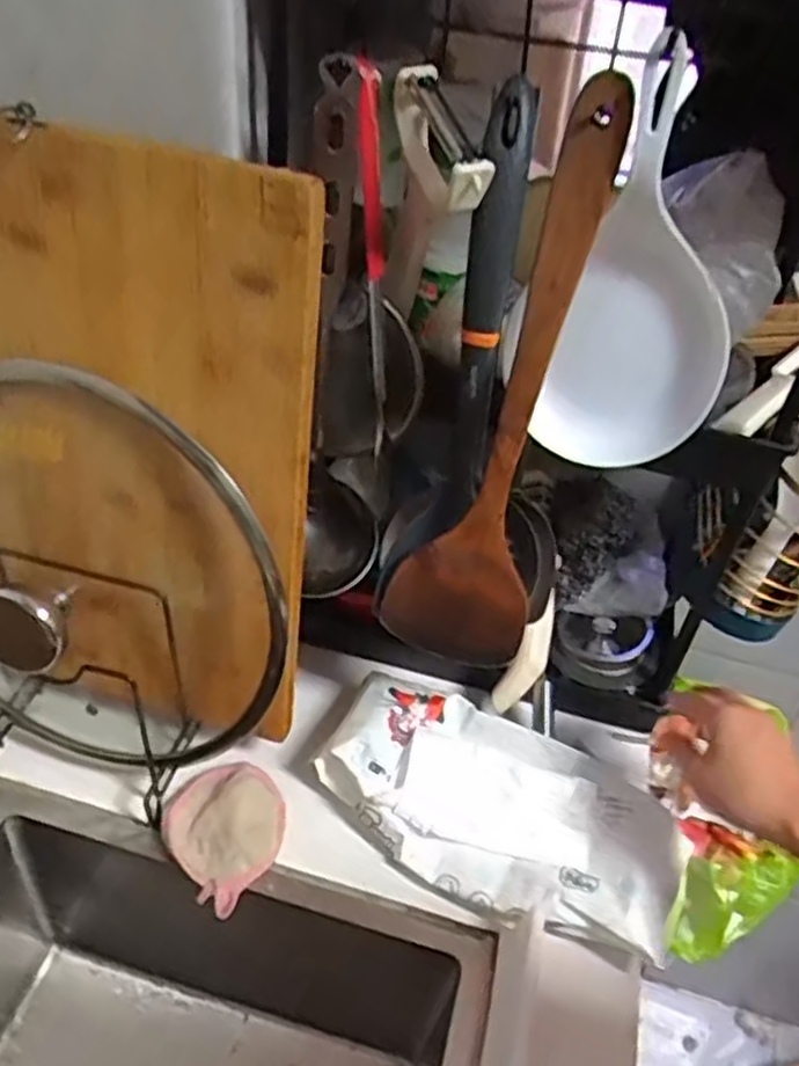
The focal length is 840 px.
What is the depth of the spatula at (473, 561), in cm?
51.7
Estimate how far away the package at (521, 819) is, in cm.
63.6
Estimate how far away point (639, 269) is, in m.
0.455
